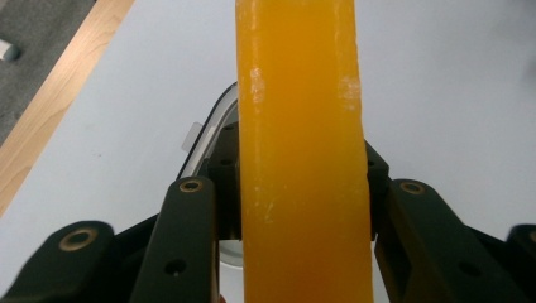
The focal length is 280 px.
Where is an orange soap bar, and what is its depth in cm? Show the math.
Pixel: (306, 215)
Edges: (241, 153), (364, 149)
Apparent size = √((364 − 241)² + (153 − 149)²) = 123 px
Real size ≈ 3.5 cm
Depth = focal length × real size / apparent size = 280 × 3.5 / 123 = 8.0 cm
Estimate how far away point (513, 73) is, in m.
0.24
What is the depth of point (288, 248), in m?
0.07
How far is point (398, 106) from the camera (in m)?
0.24
